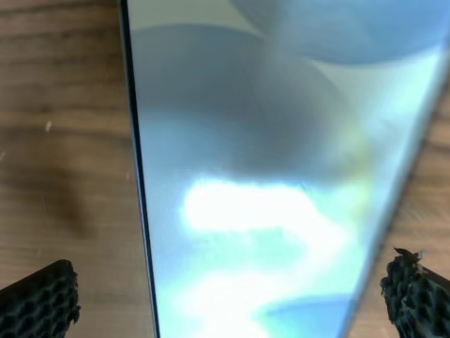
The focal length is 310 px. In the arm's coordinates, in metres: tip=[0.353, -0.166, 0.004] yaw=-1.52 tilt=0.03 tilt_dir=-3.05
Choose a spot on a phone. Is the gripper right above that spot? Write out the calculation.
Phone: pixel (285, 87)
Where the gripper would land: (220, 244)
Offset right in the picture ≈ 0.017 m
Offset up in the picture ≈ 0.055 m
Picture right, in the arm's axes = (cos(yaw), sin(yaw)) = (cos(-1.52), sin(-1.52)) = (0.051, -0.999)
Picture up, in the arm's axes = (-sin(yaw), cos(yaw)) = (0.999, 0.051)
Move = offset right * picture right + offset up * picture up = 0.017 * (0.051, -0.999) + 0.055 * (0.999, 0.051) = (0.056, -0.014) m
New position = tip + move = (0.353, -0.166) + (0.056, -0.014) = (0.409, -0.180) m
Length of the move = sqrt(0.056^2 + (-0.014)^2) = 0.058 m
Lined up (within 0.02 m)? 0.058 >= 0.02, so no
